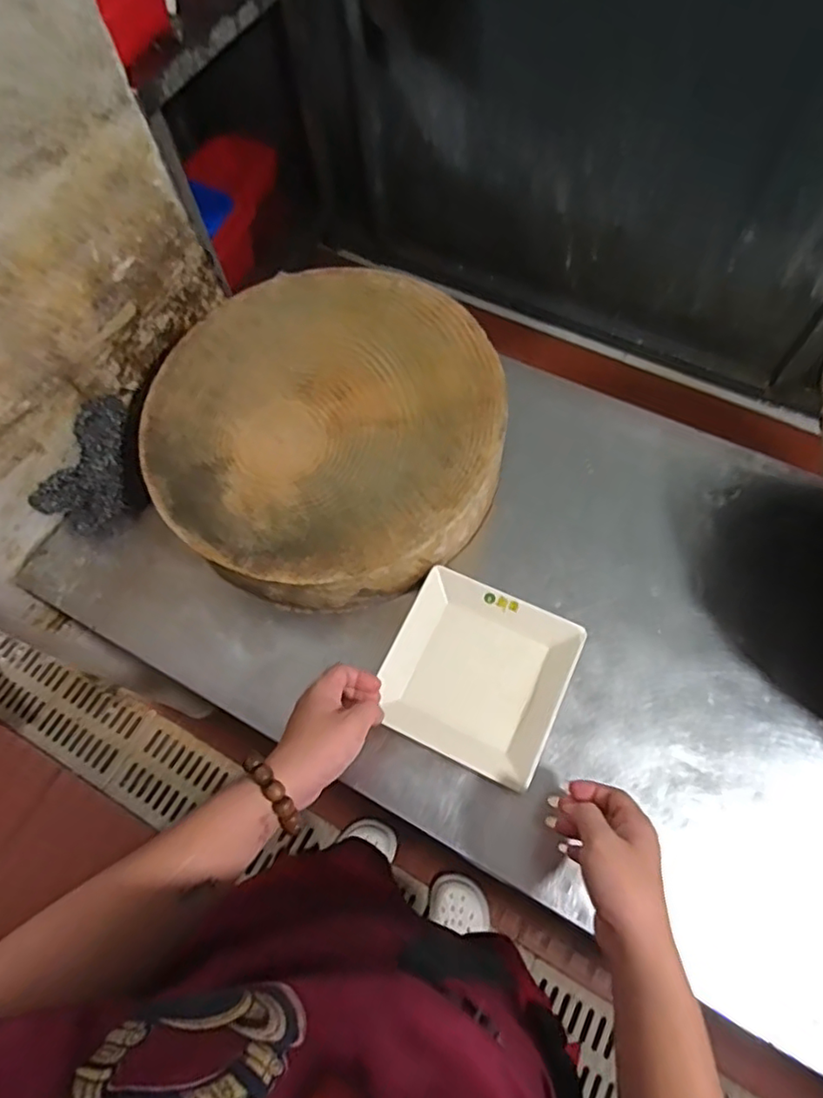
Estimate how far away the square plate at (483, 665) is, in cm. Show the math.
Edges: (393, 641), (558, 713)
Real size ≈ 19.7 cm
Size in pixels = sqrt((558 - 393)^2 + (713 - 641)^2) = 180 px
Focal length ≈ 610 px
Depth = focal length * real size / size in pixels = 610 * 19.7 / 180 = 66.8 cm
